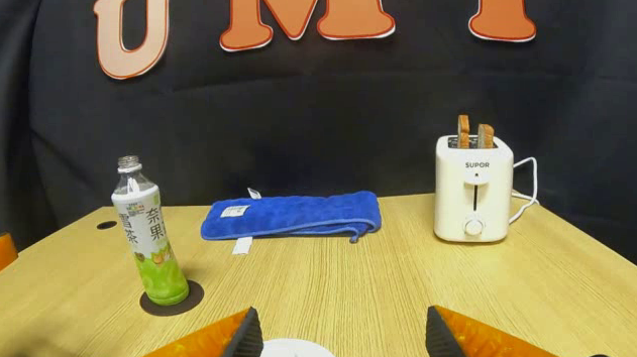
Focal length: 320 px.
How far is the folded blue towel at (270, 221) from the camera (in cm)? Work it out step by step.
Actual size ≈ 36.3 cm
Opposite edges: (200, 226), (381, 215)
Size in pixels = √((381 − 200)² + (226 − 215)²) = 181 px
Depth = focal length × actual size / size in pixels = 320 × 36.3 / 181 = 64.2 cm
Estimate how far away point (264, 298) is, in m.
0.39
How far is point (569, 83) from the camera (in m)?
0.64
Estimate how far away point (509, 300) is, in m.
0.33
